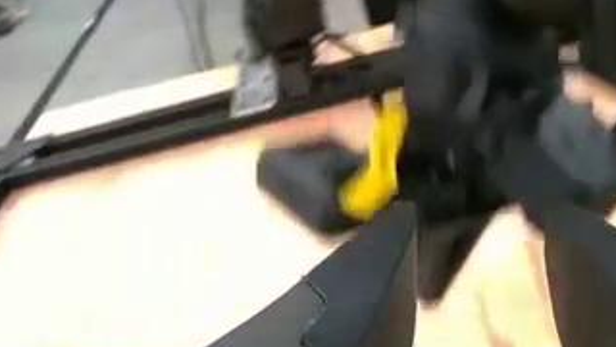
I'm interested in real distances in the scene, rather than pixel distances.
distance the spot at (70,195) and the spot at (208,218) 0.199 m
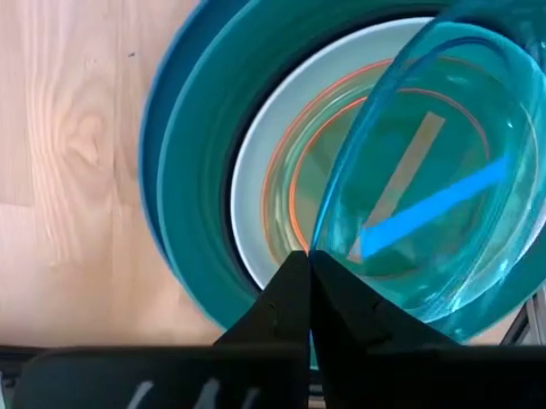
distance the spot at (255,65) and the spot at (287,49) 0.016 m
